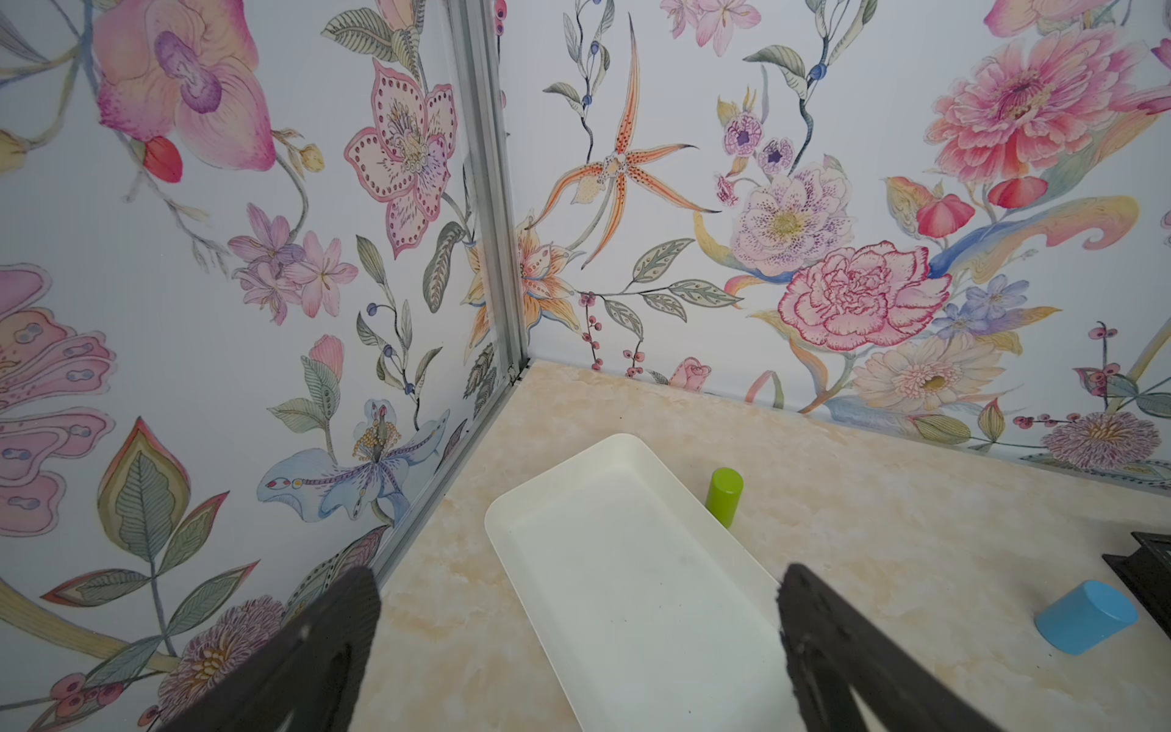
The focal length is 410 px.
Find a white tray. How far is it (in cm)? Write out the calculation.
Pixel: (648, 598)
Edges: (549, 660), (754, 560)
Apparent size = sqrt((754 - 549)^2 + (660 - 560)^2) = 228 px
Physical size: about 19.1 cm
Distance = focal length * physical size / apparent size = 410 * 19.1 / 228 = 34.3 cm
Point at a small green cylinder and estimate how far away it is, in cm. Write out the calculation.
Pixel: (726, 489)
Edges: (716, 518), (731, 469)
Apparent size = sqrt((731 - 716)^2 + (518 - 469)^2) = 51 px
Physical size: about 4.9 cm
Distance = focal length * physical size / apparent size = 410 * 4.9 / 51 = 39.4 cm
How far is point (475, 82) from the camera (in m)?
0.452
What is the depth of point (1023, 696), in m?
0.313
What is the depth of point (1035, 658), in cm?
33.2
